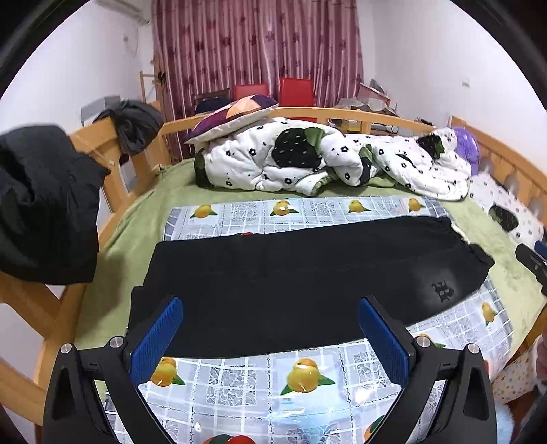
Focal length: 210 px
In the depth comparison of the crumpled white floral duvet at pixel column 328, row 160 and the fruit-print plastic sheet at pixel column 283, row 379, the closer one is the fruit-print plastic sheet.
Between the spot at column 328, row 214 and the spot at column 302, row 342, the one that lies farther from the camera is the spot at column 328, row 214.
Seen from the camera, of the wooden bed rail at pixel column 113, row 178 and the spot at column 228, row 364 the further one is the wooden bed rail at pixel column 113, row 178.
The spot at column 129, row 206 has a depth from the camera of 27.3in.
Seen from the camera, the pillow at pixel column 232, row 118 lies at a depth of 25.9in.
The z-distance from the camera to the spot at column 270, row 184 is 28.8in.
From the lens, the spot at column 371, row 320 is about 3.6in away.
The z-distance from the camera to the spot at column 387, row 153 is 28.6in.
